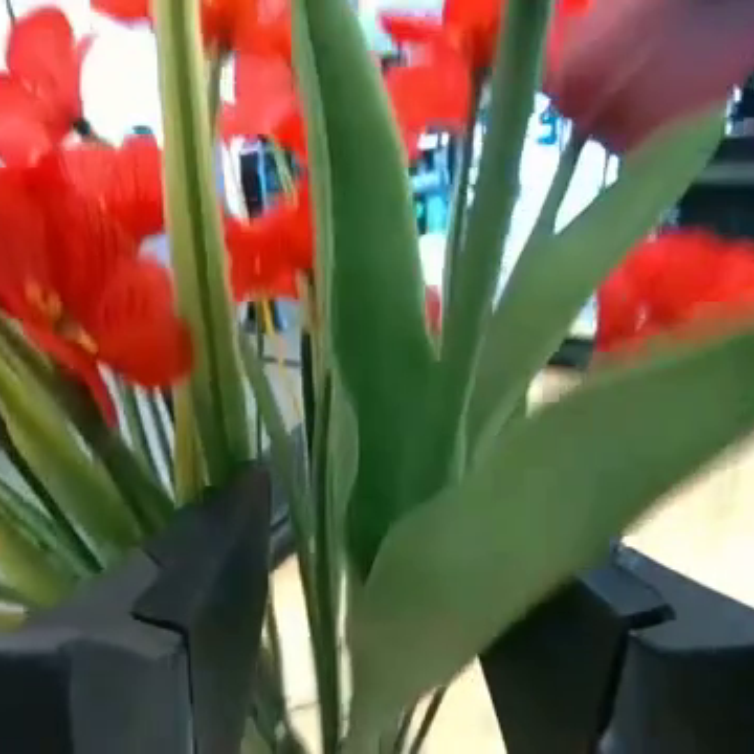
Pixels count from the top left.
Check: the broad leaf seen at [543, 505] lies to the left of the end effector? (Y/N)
N.
